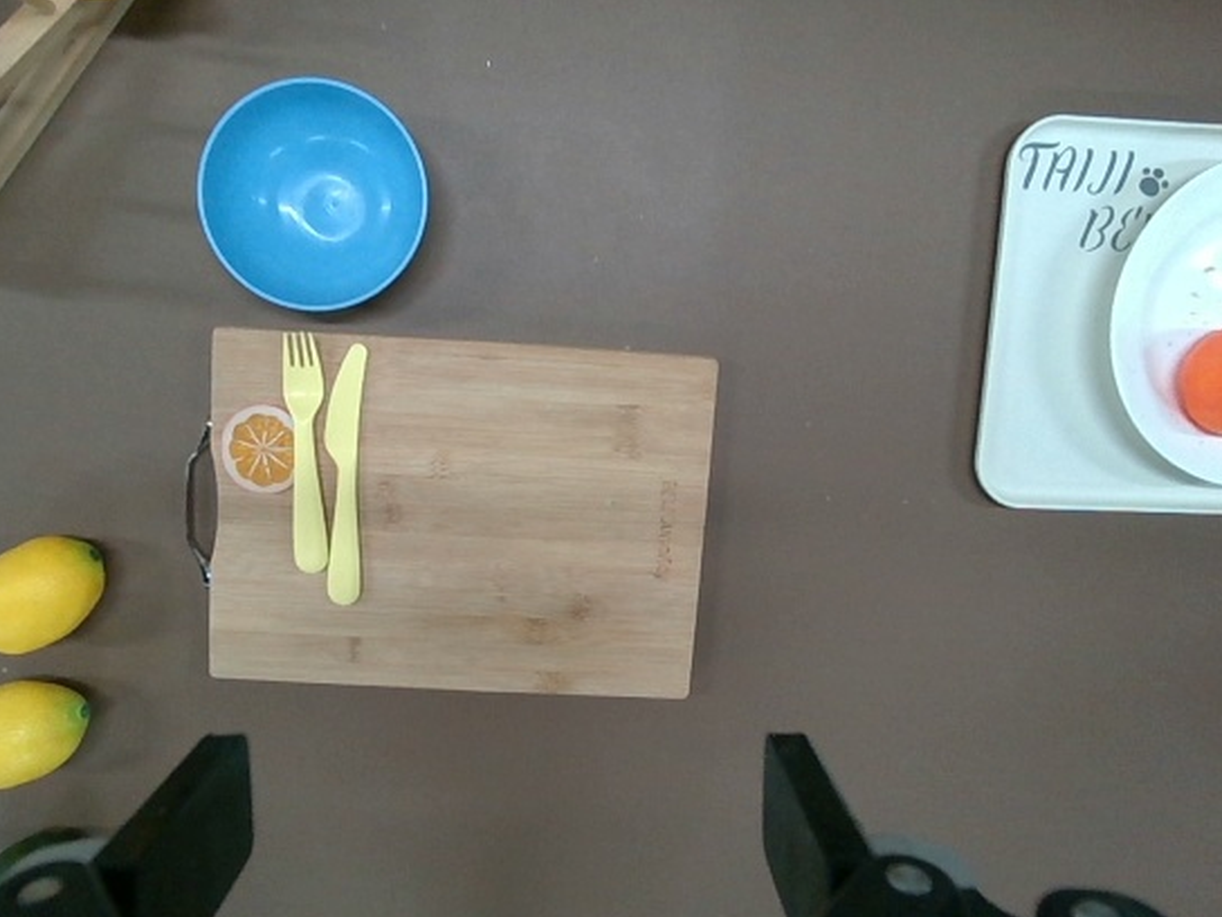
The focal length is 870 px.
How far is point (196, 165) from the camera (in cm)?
56.0
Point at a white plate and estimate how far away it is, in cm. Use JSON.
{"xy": [1198, 273], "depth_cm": 59.9}
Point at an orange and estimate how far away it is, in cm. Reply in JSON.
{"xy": [259, 430], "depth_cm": 56.8}
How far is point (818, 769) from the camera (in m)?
0.134
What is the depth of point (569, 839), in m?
0.631
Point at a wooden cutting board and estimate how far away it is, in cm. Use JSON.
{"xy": [535, 475], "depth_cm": 58.3}
